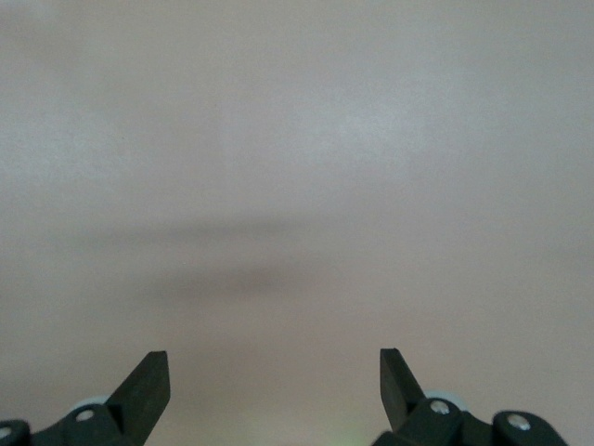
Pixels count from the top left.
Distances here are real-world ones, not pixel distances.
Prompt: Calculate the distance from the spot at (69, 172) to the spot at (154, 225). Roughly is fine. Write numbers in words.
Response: Seventeen centimetres.

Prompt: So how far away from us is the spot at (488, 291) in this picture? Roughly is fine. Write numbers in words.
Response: Sixty-two centimetres.

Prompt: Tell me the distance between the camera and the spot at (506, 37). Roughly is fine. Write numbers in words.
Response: Fifty-six centimetres.

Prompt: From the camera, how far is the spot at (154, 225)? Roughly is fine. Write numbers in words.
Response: Sixty-two centimetres.

